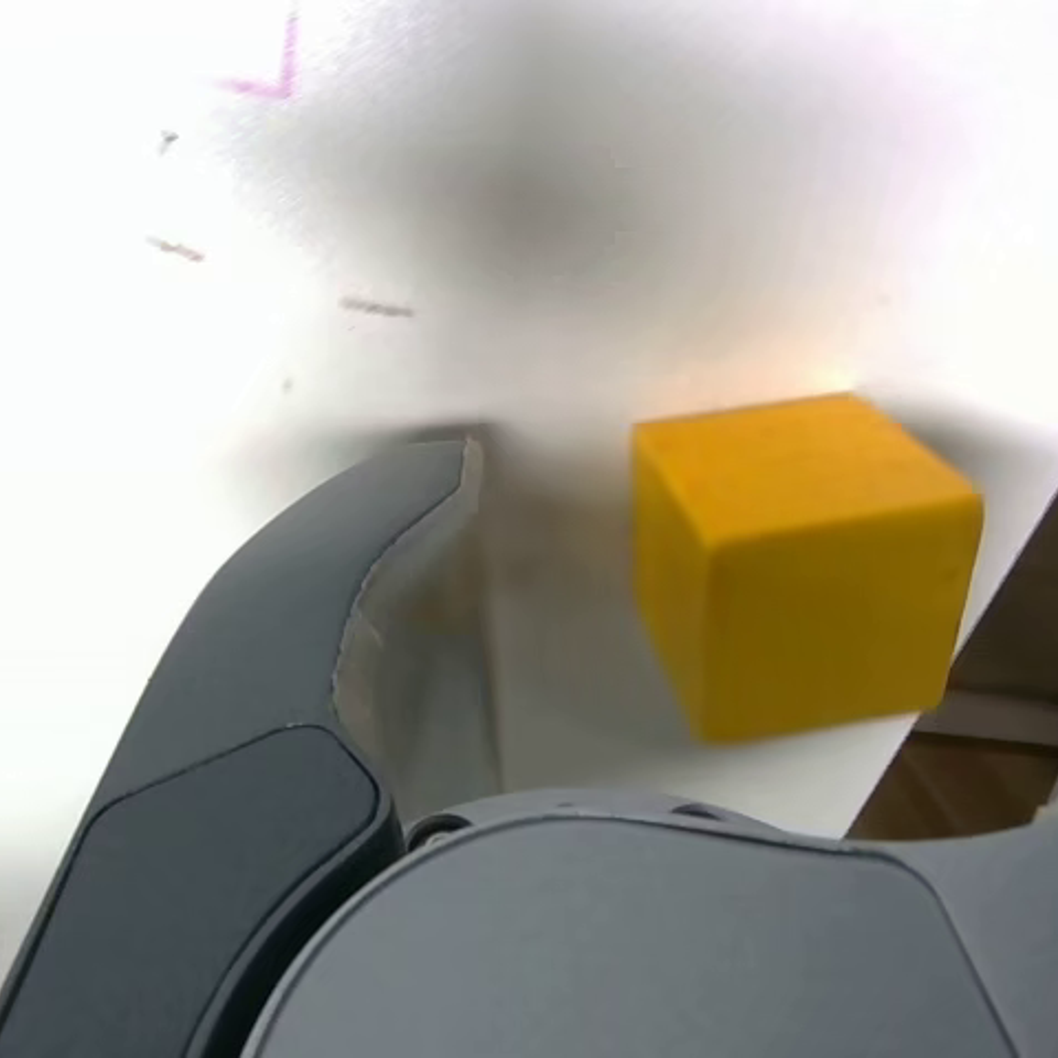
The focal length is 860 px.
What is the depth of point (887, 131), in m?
0.13
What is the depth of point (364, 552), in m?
0.10
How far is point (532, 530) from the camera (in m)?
0.16
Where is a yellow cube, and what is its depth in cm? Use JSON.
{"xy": [810, 538], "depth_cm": 11.9}
